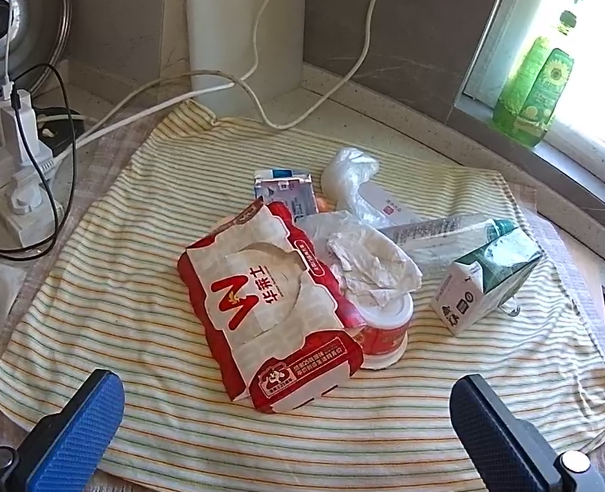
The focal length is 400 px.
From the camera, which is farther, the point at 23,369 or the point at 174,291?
the point at 174,291

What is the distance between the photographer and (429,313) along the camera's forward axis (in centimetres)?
35.8

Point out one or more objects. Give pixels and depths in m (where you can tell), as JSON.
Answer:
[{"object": "clear plastic bag", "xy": [346, 174]}, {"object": "striped cloth", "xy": [185, 436], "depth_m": 0.239}]

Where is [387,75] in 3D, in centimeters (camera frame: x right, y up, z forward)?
(15.0, 29.8, 63.8)

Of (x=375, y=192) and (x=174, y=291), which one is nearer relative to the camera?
(x=174, y=291)

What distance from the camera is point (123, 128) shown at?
1.499 ft

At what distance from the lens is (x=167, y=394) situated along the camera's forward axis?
0.256 m

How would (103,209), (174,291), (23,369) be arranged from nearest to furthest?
1. (23,369)
2. (174,291)
3. (103,209)

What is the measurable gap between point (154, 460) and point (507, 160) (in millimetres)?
661

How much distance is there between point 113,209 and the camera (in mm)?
367

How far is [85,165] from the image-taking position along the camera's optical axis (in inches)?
16.30

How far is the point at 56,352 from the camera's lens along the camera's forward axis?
0.835 feet

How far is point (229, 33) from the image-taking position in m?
0.484

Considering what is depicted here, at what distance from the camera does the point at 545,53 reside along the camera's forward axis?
0.478 meters

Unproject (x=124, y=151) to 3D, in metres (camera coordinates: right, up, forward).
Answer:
(-0.214, 0.117, 0.438)

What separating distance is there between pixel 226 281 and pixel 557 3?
26.04 inches

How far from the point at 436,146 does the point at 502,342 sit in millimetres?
410

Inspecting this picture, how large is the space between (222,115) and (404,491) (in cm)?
50.2
